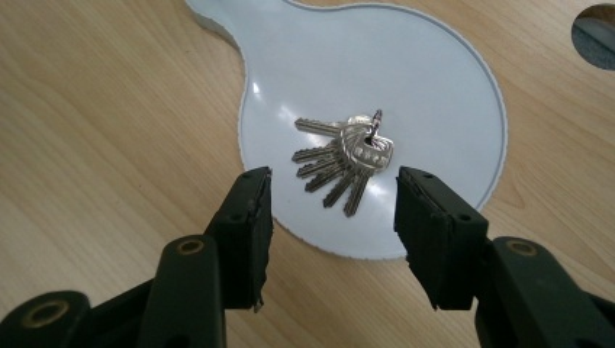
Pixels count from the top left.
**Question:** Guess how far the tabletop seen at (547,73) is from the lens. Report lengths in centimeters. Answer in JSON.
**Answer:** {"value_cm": 21.2}

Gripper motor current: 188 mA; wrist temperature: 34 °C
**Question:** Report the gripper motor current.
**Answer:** The gripper motor current is 188 mA.

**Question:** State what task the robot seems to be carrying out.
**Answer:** The gripper seems to be positioned to pick up a bunch of keys.

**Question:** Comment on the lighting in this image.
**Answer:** Somewhat dim, with a few bright reflections.

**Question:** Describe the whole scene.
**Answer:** A bunch of silver keys on a ring lies fanned out on a pale, rounded, paddle-shaped object resting on a light wood-grain surface. Two black gripper fingers reach in from the bottom of the view, on either side. Part of a dark round hole is visible in the upper right corner.

